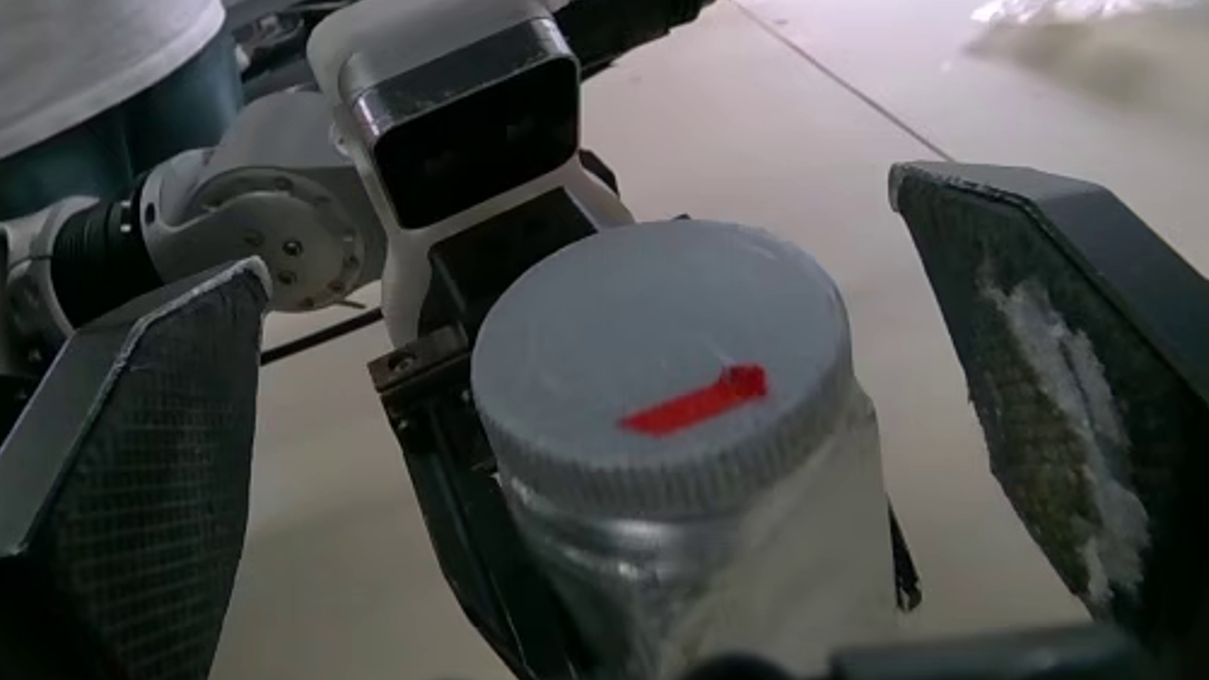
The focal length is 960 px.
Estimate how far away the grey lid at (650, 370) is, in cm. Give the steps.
Actual size ≈ 3.9 cm
Edge pixels: (474, 370), (850, 370)
Size in pixels = 850 - 474 = 376 px
Distance = focal length · actual size / size in pixels = 960 · 3.9 / 376 = 10.0 cm
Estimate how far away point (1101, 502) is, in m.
0.069
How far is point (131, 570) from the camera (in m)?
0.069
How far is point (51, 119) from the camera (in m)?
0.870
